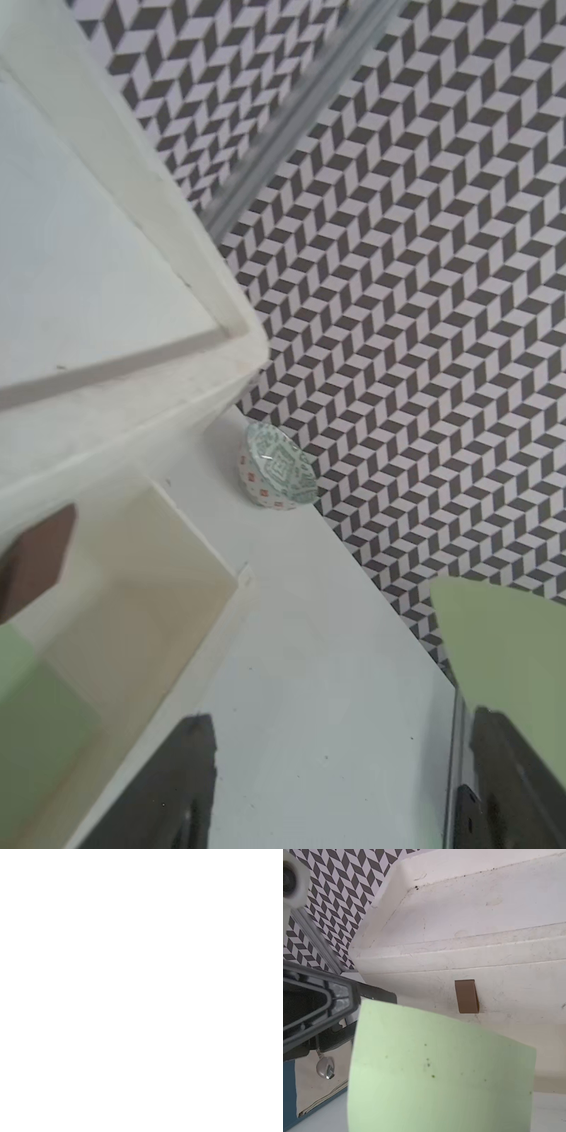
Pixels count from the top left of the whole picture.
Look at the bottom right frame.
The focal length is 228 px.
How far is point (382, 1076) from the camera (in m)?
0.07
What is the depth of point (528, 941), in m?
0.18
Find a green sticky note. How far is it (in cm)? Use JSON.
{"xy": [440, 1083], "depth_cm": 6.2}
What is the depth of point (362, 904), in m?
0.60
